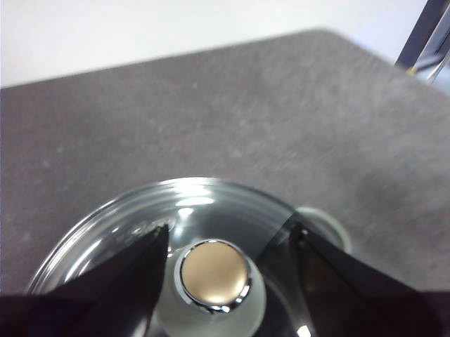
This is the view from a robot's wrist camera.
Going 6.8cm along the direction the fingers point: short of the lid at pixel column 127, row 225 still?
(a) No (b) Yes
b

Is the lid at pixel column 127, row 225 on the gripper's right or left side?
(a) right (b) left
b

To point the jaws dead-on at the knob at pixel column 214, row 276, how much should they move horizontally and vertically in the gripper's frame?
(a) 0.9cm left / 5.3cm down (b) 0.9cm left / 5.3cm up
a

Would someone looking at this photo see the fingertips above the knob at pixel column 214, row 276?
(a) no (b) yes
b

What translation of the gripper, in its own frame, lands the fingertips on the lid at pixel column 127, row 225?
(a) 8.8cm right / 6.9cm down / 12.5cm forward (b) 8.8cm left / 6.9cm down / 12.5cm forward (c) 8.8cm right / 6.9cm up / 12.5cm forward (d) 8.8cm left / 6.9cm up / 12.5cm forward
b

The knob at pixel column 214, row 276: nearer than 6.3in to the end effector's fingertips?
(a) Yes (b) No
a

